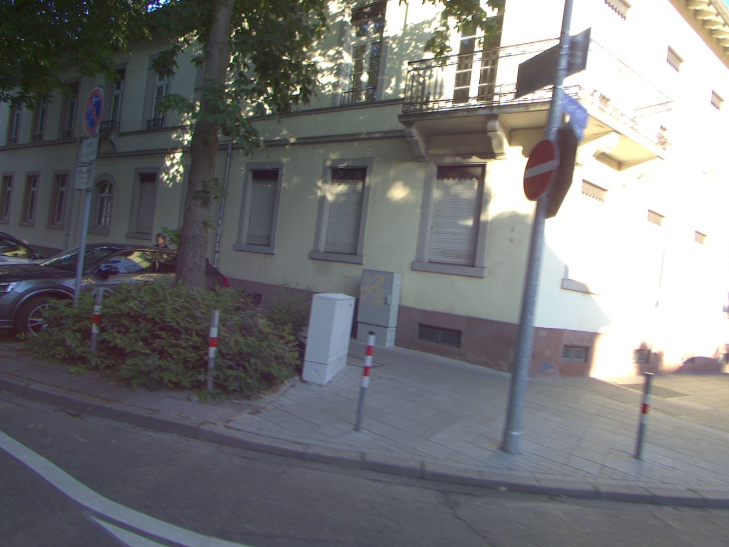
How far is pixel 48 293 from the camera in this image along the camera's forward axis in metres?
6.60

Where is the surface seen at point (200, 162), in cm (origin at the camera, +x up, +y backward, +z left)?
(140, -609, 215)

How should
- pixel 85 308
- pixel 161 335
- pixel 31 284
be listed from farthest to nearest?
pixel 31 284 > pixel 85 308 > pixel 161 335

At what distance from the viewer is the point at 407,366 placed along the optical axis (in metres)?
7.48

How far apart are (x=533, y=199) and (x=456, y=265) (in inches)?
172

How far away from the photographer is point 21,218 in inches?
789

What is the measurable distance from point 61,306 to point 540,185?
5.84m

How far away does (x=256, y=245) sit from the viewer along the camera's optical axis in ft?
39.4

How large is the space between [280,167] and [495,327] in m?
6.64

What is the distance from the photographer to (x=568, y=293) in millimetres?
8297

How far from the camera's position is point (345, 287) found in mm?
10018

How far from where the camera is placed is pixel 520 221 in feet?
26.0

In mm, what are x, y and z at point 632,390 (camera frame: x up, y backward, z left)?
(-2095, -8066, -4991)

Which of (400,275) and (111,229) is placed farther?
(111,229)

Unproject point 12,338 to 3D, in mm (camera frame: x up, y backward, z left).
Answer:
(-950, -7038, 5298)

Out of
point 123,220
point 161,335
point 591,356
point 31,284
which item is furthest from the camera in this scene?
point 123,220

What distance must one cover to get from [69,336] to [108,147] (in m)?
13.1

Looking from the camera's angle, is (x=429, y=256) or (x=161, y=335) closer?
(x=161, y=335)

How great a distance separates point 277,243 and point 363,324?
11.2ft

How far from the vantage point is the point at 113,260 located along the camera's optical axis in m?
7.48

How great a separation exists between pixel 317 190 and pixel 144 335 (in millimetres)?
6268

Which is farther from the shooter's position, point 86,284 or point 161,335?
point 86,284

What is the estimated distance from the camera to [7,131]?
21.7 meters
